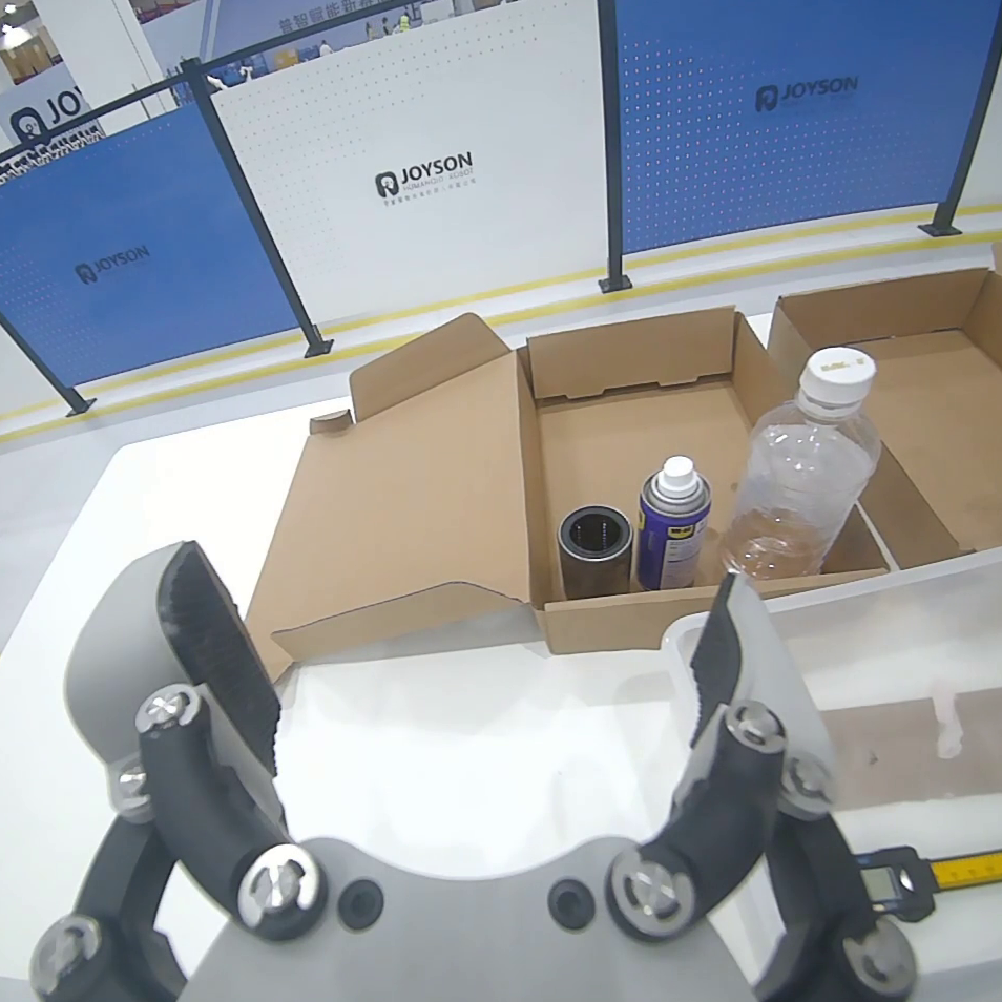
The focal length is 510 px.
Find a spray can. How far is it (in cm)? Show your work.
Position in the image: (673, 502)
Edges: (638, 521), (704, 525)
Size in pixels = sqrt((704 - 638)^2 + (525 - 521)^2) = 66 px
Physical size: about 4.1 cm
Depth = focal length * physical size / size in pixels = 510 * 4.1 / 66 = 31.7 cm
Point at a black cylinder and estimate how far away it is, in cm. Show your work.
Position in the image: (595, 537)
Edges: (560, 552), (630, 552)
Size in pixels = 630 - 560 = 70 px
Physical size: about 4.6 cm
Depth = focal length * physical size / size in pixels = 510 * 4.6 / 70 = 33.5 cm
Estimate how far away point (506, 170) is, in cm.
200.0
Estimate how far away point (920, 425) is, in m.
0.425
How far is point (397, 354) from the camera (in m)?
0.539
